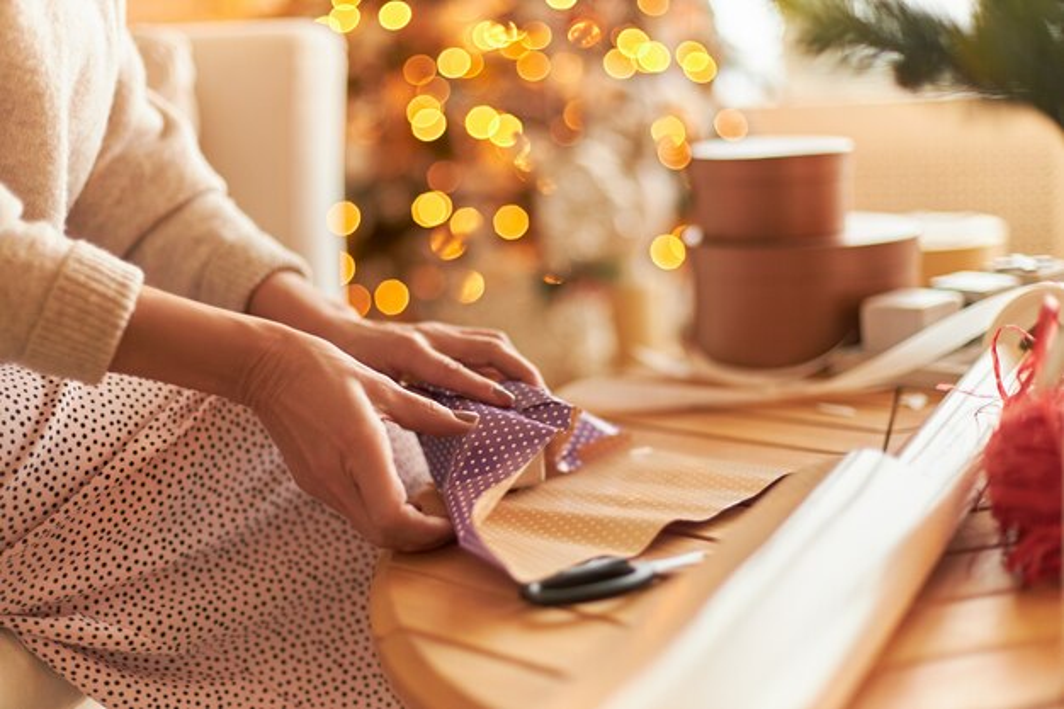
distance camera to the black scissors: 1.3 metres.
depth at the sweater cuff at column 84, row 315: 1.4 metres.
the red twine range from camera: 1.3 metres.
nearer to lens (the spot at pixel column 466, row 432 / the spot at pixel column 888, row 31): The spot at pixel column 466, row 432.
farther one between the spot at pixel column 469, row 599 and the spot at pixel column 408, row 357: The spot at pixel column 408, row 357.
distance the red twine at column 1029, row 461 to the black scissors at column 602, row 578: 0.3 metres.
